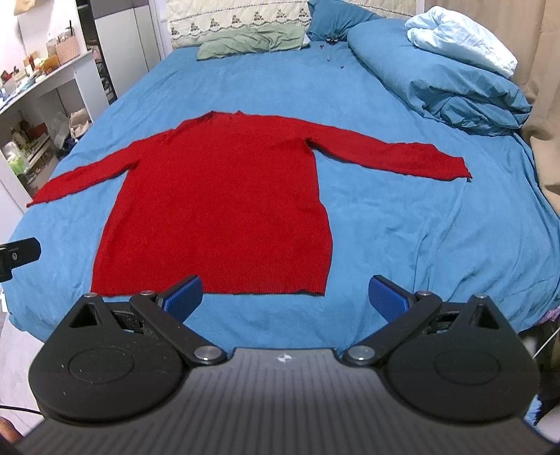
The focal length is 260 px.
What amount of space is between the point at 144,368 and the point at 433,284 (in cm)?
42.7

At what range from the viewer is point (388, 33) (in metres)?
0.92

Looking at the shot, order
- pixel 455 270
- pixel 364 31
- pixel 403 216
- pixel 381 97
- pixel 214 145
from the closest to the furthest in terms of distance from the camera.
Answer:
pixel 455 270, pixel 403 216, pixel 214 145, pixel 381 97, pixel 364 31

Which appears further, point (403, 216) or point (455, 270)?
point (403, 216)

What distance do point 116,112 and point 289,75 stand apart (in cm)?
77.8

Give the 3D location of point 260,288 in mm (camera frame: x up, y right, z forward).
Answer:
(-99, -35, 382)

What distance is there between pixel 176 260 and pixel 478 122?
93.4cm

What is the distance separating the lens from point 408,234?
43.8cm

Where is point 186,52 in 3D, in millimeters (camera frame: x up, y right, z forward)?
(1188, -684, 1446)

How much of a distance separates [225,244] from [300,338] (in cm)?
20.3

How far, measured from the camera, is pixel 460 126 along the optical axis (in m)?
0.66

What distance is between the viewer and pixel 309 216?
1.553ft

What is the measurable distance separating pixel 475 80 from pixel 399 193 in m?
0.52

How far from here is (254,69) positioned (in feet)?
3.62

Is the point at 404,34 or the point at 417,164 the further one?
the point at 404,34

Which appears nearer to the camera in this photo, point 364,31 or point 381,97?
point 381,97

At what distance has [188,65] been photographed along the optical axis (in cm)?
124.7

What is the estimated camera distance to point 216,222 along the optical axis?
0.47m

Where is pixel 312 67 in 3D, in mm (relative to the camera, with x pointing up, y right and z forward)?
(750, 135, 1100)

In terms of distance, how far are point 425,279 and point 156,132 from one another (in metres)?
0.84

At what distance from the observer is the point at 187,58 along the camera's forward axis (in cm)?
135.4

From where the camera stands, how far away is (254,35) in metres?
1.31

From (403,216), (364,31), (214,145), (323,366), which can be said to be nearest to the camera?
(323,366)
